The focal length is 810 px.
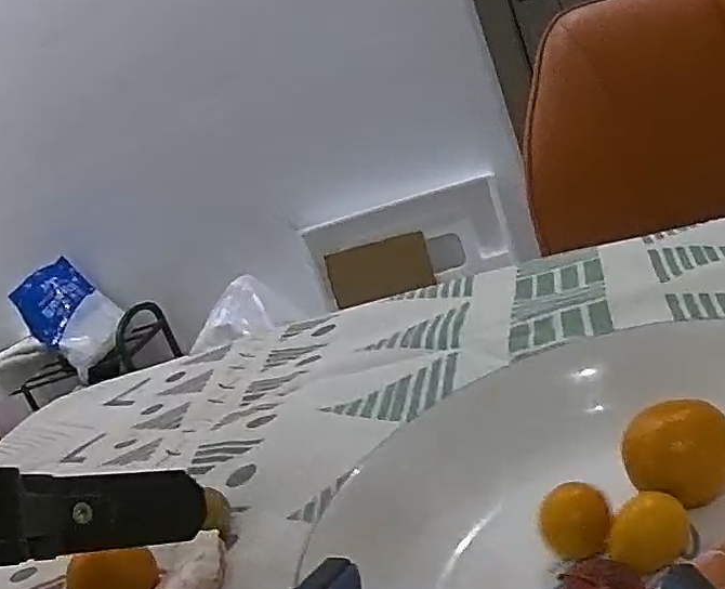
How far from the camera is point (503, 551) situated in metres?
0.27

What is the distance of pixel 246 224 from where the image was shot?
195.3 cm

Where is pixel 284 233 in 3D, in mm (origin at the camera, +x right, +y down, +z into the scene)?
(-189, -147, 1935)

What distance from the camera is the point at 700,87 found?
2.329 feet

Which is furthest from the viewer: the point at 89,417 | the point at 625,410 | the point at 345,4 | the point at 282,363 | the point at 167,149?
the point at 167,149

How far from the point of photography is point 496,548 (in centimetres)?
27.1

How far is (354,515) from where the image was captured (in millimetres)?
275

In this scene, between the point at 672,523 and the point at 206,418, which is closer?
the point at 672,523

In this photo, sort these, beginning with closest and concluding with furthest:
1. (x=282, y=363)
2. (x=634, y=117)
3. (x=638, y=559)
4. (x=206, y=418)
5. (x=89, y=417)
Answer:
1. (x=638, y=559)
2. (x=206, y=418)
3. (x=282, y=363)
4. (x=89, y=417)
5. (x=634, y=117)

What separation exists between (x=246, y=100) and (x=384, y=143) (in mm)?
344

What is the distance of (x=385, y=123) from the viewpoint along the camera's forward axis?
1.78 meters

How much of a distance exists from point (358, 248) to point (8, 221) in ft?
3.41

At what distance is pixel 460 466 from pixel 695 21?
1.999ft

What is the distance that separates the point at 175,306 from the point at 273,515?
179.1 centimetres

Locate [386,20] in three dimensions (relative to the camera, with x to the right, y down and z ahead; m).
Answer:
(0.037, -0.595, 1.687)

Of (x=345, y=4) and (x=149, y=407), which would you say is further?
(x=345, y=4)

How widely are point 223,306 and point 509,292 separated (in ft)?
4.62

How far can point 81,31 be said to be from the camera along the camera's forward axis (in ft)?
6.13

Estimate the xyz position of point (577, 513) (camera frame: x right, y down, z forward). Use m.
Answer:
(0.066, 0.068, 0.237)

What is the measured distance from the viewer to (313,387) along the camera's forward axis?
0.47 meters

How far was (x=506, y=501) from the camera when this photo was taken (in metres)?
0.29

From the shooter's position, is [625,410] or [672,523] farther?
[625,410]

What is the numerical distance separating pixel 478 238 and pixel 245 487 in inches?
57.20
